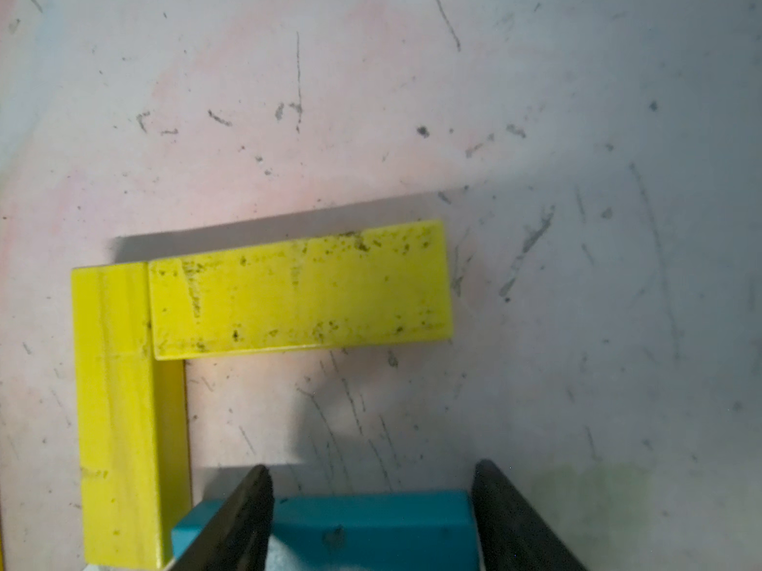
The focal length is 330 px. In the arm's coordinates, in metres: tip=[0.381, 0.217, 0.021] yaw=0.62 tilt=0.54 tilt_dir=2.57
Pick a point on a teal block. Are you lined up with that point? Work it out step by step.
Teal block: pixel (373, 533)
Going straight down, the gripper lands at: (371, 461)
Error right in the picture ≈ 0.004 m
Error up in the picture ≈ -0.012 m
Picture right, in the arm's axes = (cos(yaw), sin(yaw)) = (cos(0.62), sin(0.62)) = (0.814, 0.581)
Picture up, in the arm's axes = (-sin(yaw), cos(yaw)) = (-0.581, 0.814)
Move = error right · picture right + error up · picture up = 0.004 · (0.814, 0.581) + (-0.012) · (-0.581, 0.814) = (0.010, -0.007) m
Target = tip + move = (0.381, 0.217) + (0.010, -0.007) = (0.391, 0.210) m
Length of the move = √(0.010² + (-0.007)²) = 0.012 m
Lined up (within 0.02 m)? 0.012 < 0.02, so yes
